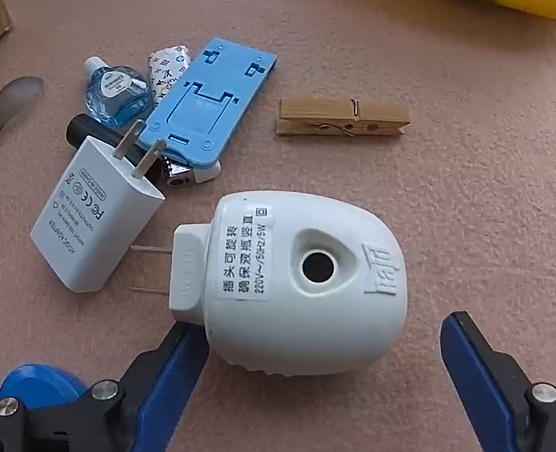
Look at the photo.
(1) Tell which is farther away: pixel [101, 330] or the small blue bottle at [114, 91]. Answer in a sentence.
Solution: That's the small blue bottle at [114, 91].
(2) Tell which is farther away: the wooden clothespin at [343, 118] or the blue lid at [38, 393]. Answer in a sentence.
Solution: That's the wooden clothespin.
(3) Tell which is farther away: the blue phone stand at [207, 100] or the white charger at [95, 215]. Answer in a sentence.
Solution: That's the blue phone stand.
